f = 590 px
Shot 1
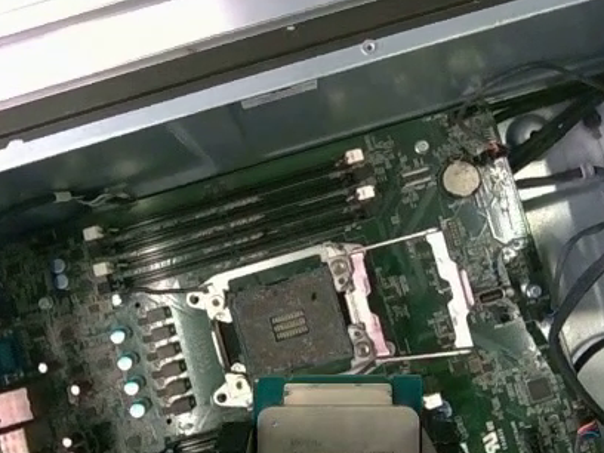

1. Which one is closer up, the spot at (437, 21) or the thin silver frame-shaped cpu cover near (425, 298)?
the spot at (437, 21)
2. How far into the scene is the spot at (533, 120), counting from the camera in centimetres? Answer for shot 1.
approx. 35 cm
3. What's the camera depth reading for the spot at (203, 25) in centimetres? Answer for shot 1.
approx. 36 cm
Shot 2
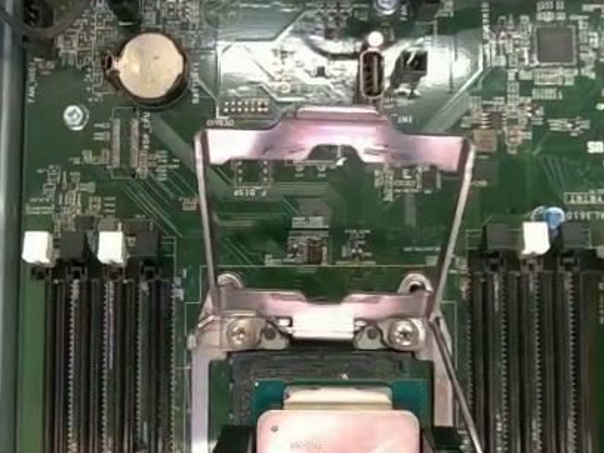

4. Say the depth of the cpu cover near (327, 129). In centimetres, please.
approx. 13 cm
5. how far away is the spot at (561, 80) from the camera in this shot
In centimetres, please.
approx. 18 cm
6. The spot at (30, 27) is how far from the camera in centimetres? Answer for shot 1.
approx. 36 cm
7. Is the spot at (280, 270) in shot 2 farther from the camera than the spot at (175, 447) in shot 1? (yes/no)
no
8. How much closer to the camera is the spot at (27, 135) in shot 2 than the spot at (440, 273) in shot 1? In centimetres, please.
15 cm
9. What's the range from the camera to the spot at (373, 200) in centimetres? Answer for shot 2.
approx. 18 cm
